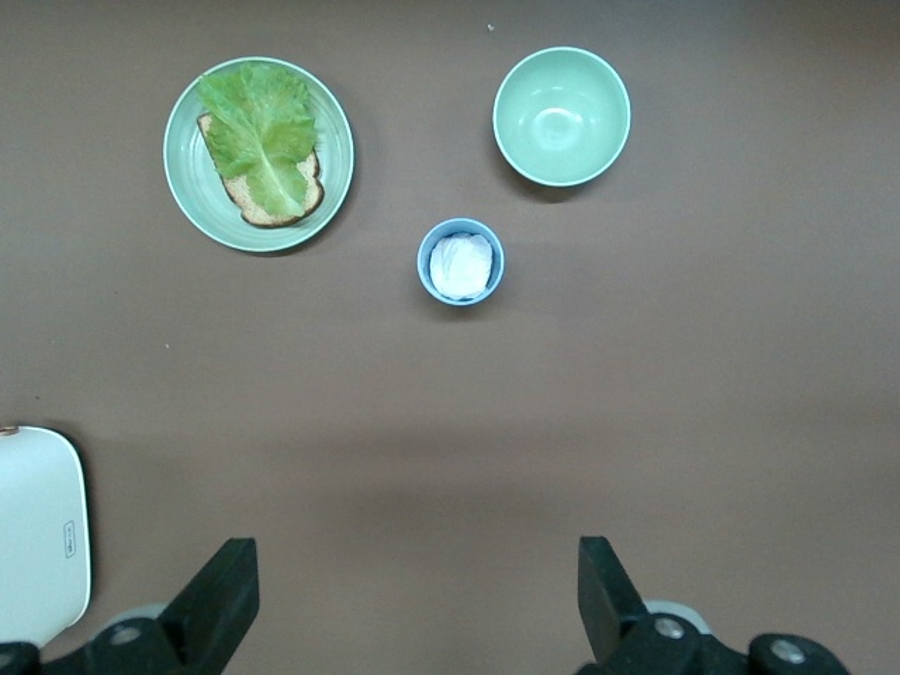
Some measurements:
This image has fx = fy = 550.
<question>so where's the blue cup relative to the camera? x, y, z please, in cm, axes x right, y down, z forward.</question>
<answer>(0.3, -11.6, 53.7)</answer>
